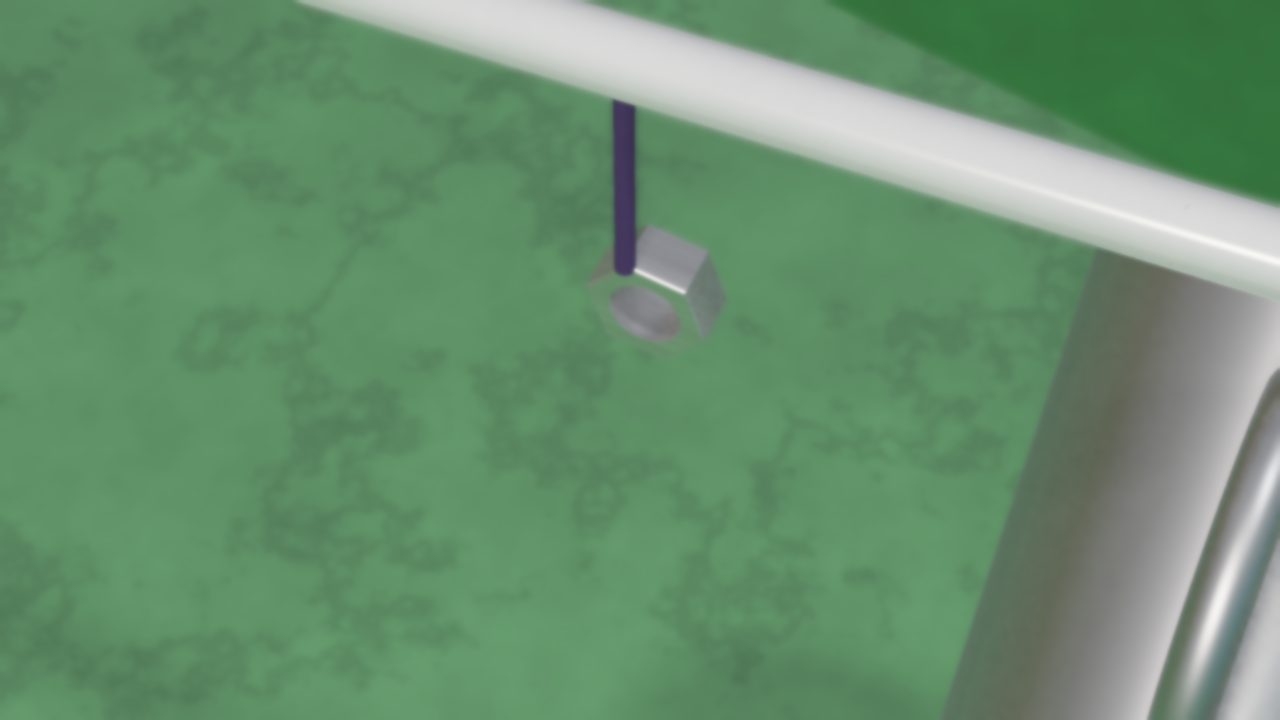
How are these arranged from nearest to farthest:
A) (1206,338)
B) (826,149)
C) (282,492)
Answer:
(826,149) < (1206,338) < (282,492)

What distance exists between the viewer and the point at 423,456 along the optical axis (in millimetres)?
845

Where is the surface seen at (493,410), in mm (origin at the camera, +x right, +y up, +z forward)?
(-46, -16, 857)

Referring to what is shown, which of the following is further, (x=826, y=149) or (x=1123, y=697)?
(x=1123, y=697)

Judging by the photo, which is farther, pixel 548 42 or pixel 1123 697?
pixel 1123 697

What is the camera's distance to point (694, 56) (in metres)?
0.402

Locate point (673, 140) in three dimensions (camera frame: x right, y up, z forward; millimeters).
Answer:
(12, 76, 936)

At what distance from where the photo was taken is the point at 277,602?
31.85 inches

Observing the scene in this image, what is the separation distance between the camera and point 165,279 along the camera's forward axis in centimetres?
89.4

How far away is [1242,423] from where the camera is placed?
430 millimetres

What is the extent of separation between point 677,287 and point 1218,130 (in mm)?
1443

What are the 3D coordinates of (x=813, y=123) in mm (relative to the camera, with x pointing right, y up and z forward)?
(25, 35, 397)

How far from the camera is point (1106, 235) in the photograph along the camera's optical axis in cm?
38.7

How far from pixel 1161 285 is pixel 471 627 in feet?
1.302

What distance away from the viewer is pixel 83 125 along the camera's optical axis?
0.941 meters

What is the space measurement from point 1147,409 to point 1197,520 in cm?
2.0

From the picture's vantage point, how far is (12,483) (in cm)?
83.8

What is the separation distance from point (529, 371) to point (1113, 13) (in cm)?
112.8

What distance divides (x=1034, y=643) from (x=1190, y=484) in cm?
4.0

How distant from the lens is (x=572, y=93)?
95.1 centimetres

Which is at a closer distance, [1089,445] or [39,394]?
[1089,445]

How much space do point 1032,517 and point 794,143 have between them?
0.314ft

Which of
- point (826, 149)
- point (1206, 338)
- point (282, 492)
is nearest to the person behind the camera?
point (826, 149)
